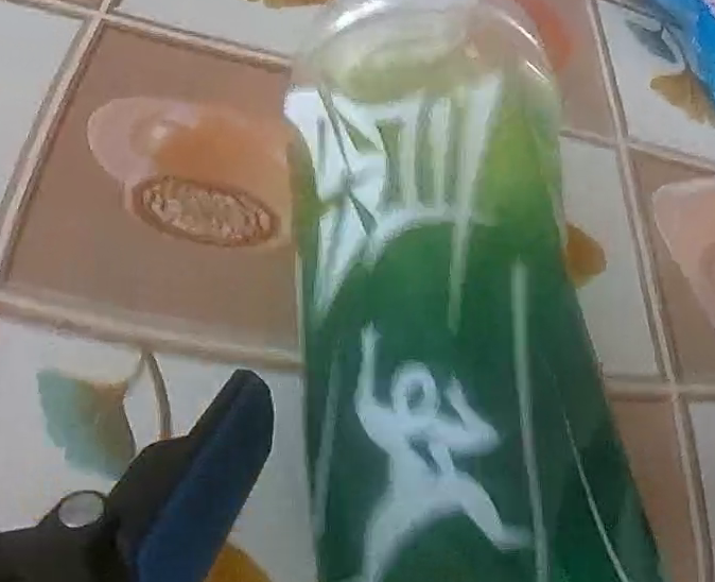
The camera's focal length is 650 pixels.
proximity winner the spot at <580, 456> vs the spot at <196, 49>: the spot at <580, 456>
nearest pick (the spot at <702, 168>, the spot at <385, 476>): the spot at <385, 476>
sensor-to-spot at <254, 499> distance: 14.7 cm
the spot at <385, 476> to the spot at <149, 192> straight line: 11.2 cm
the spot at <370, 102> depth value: 12.9 cm
